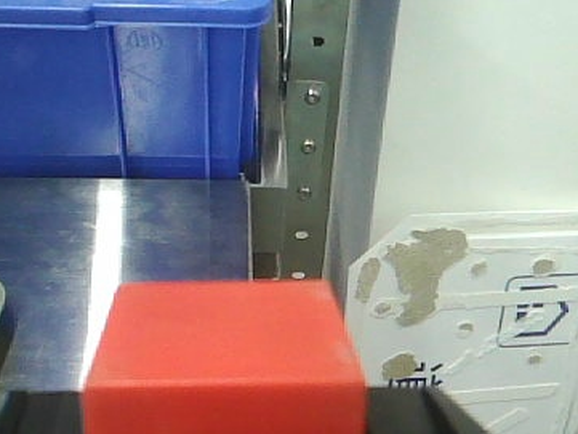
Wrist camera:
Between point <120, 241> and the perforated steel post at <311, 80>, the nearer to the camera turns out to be point <120, 241>.
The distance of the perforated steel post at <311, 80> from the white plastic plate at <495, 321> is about 40 cm.
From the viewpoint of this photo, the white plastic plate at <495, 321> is 94 cm away.
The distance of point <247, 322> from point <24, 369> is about 33 cm.
